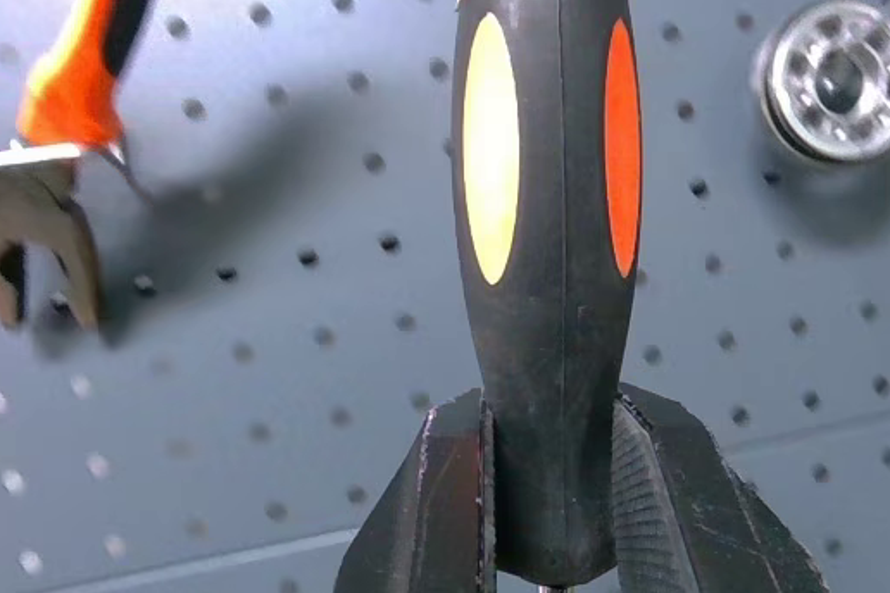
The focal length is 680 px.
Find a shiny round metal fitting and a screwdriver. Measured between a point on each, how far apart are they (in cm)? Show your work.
Shiny round metal fitting: pixel (835, 73), depth ≈ 21.2 cm
Screwdriver: pixel (547, 116), depth ≈ 7.6 cm
Offset in the image plane ≈ 12.1 cm
Depth offset = 21.2 − 7.6 = 13.6 cm
Straight-line distance = √(offset in the image plane² + depth offset²) = √(12.1² + 13.6²) = 18.2 cm
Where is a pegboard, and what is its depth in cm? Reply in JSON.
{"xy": [157, 483], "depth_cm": 21.3}
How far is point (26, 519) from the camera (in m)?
0.210
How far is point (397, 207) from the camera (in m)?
0.214
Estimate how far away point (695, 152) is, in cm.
22.1
